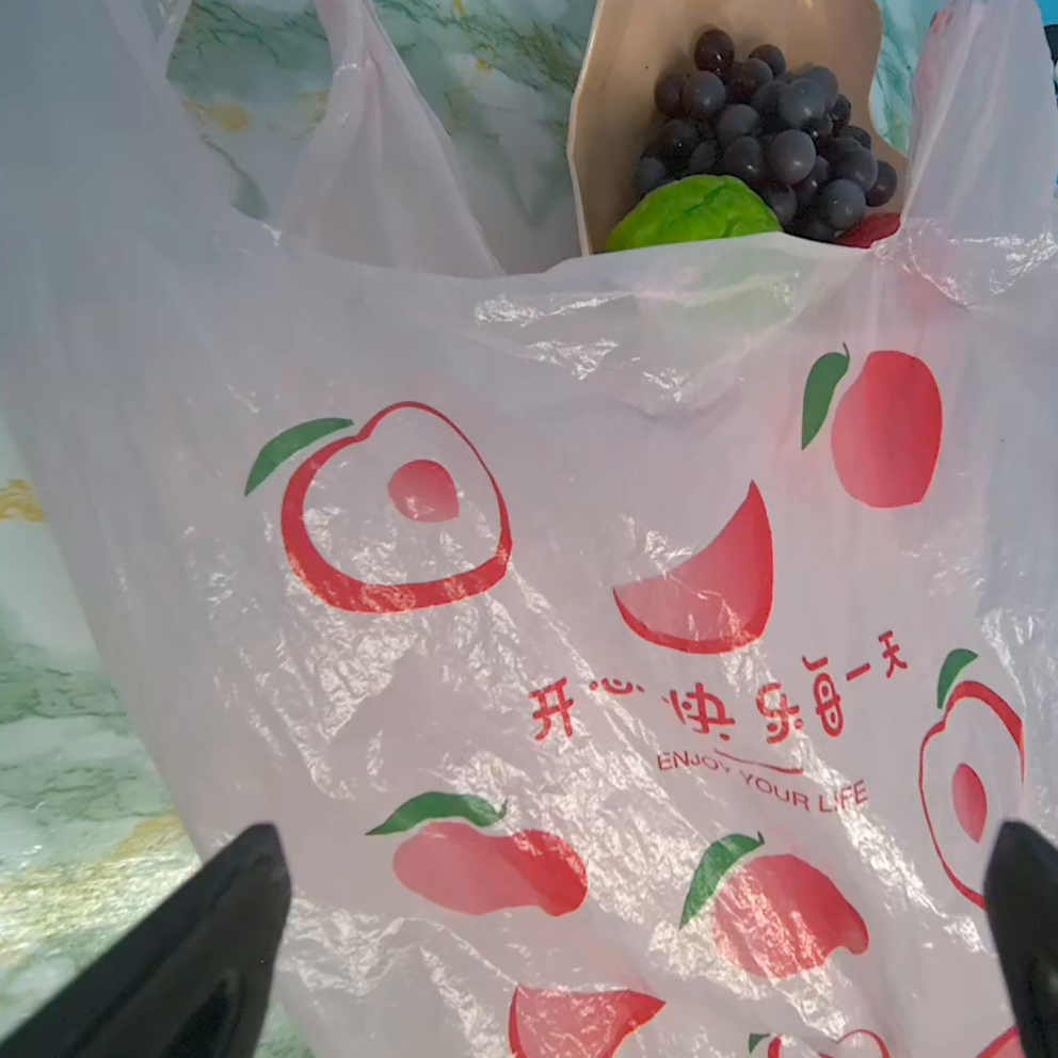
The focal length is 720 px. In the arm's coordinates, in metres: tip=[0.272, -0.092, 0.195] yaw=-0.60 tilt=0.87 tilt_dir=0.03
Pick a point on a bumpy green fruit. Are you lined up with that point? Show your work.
Bumpy green fruit: pixel (691, 210)
Going straight down, the gripper lands at: (297, 667)
Error right in the picture ~ 0.125 m
Error up in the picture ~ 0.129 m
Picture right, in the arm's axes = (cos(yaw), sin(yaw)) = (cos(-0.60), sin(-0.60)) = (0.825, -0.565)
Picture up, in the arm's axes = (-sin(yaw), cos(yaw)) = (0.565, 0.825)
Move = error right * picture right + error up * picture up = 0.125 * (0.825, -0.565) + 0.129 * (0.565, 0.825) = (0.176, 0.036) m
Target = tip + move = (0.272, -0.092) + (0.176, 0.036) = (0.448, -0.056) m
Distance to move = sqrt(0.176**2 + 0.036**2) = 0.180 m
Lined up (within 0.02 m)? 0.180 >= 0.02, so no
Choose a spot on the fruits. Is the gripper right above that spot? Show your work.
Fruits: pixel (750, 155)
Going straight down, the gripper lands at: (297, 667)
Error right in the picture ~ 0.162 m
Error up in the picture ~ 0.158 m
Picture right, in the arm's axes = (cos(yaw), sin(yaw)) = (cos(-0.60), sin(-0.60)) = (0.825, -0.565)
Picture up, in the arm's axes = (-sin(yaw), cos(yaw)) = (0.565, 0.825)
Move = error right * picture right + error up * picture up = 0.162 * (0.825, -0.565) + 0.158 * (0.565, 0.825) = (0.223, 0.039) m
Target = tip + move = (0.272, -0.092) + (0.223, 0.039) = (0.495, -0.053) m
Distance to move = sqrt(0.223**2 + 0.039**2) = 0.226 m
Lined up (within 0.02 m)? 0.226 >= 0.02, so no
